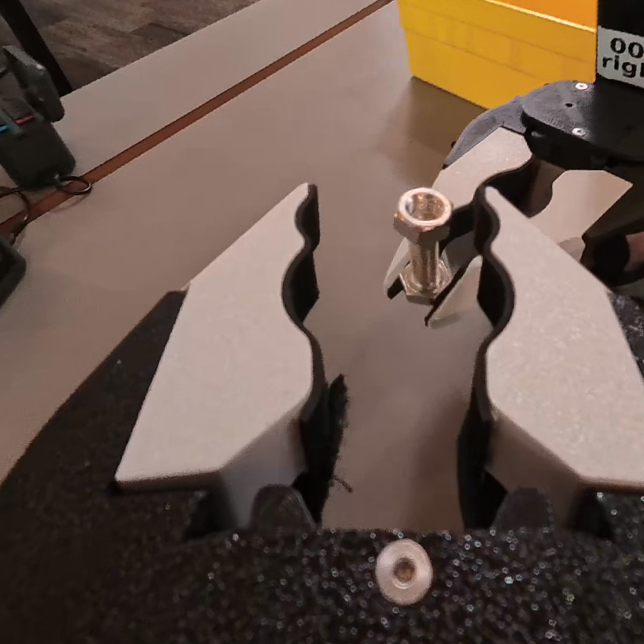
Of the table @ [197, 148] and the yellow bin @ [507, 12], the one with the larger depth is the table.
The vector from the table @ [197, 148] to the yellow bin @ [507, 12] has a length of 28.8 centimetres.
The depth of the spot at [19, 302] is 36.1 centimetres.
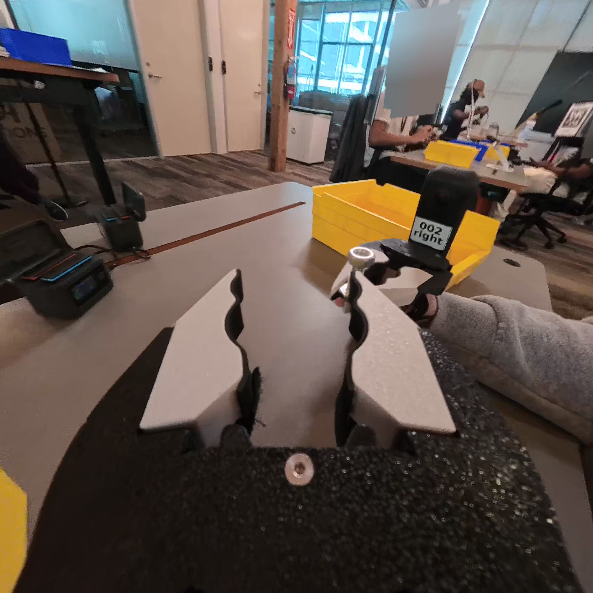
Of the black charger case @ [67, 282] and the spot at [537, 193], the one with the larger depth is the spot at [537, 193].
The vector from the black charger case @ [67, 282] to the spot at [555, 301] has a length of 251.9 centimetres.
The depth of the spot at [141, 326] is 29.6 centimetres.
